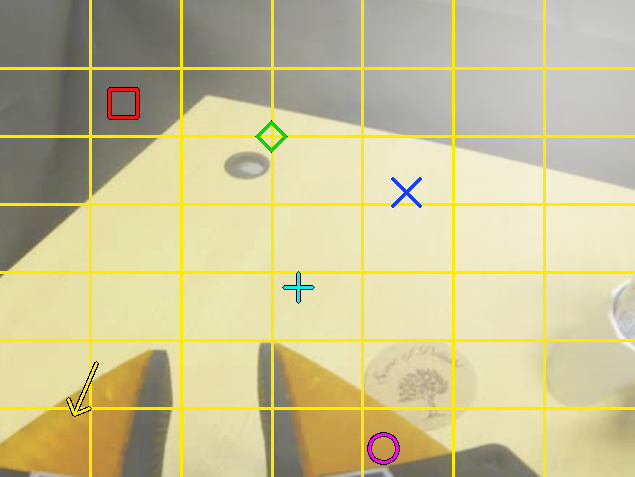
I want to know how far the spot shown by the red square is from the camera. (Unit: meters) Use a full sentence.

Along the camera's viewing axis, the spot shown by the red square is 0.964 m out.

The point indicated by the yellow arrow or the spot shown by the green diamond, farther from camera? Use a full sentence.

When the point indicated by the yellow arrow and the spot shown by the green diamond are compared by camera distance, the farther is the spot shown by the green diamond.

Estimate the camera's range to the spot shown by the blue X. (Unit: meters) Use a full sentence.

From the look of it, the spot shown by the blue X is 0.513 m from the camera.

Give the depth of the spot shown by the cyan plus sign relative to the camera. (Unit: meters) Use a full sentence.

Relative to the camera, the spot shown by the cyan plus sign sits at a depth of 0.396 m.

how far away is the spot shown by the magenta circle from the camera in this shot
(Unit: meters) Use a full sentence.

Along the camera's viewing axis, the spot shown by the magenta circle is 0.098 m out.

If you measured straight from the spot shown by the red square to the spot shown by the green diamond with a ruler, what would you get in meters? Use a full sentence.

Measured point to point, the spot shown by the red square and the spot shown by the green diamond are 0.592 m apart.

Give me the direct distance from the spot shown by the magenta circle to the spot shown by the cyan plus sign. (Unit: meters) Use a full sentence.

The Euclidean distance from the spot shown by the magenta circle to the spot shown by the cyan plus sign measures 0.301 m.

